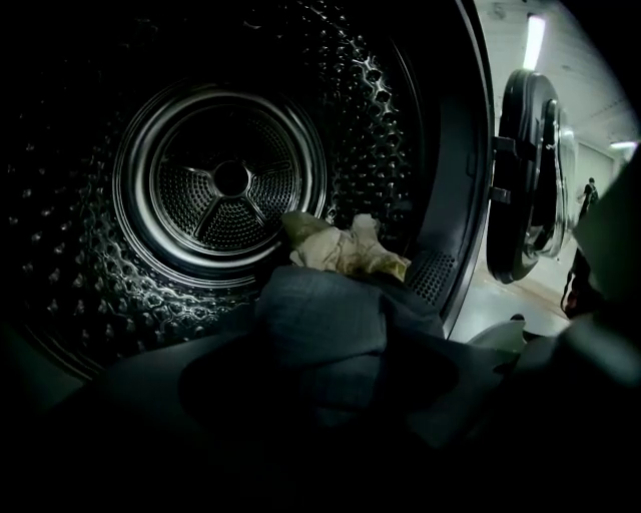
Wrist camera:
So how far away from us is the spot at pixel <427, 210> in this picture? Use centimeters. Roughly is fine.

Roughly 20 cm from the viewpoint.

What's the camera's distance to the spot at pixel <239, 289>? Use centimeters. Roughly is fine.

I'd say 41 cm.

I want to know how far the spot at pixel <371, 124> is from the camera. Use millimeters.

Roughly 279 mm.

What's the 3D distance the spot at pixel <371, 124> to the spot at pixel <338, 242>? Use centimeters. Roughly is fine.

Around 30 cm.

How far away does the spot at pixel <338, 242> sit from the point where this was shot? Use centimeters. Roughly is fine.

The spot at pixel <338, 242> sits about 27 cm away.

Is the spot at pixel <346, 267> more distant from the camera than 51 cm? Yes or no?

no

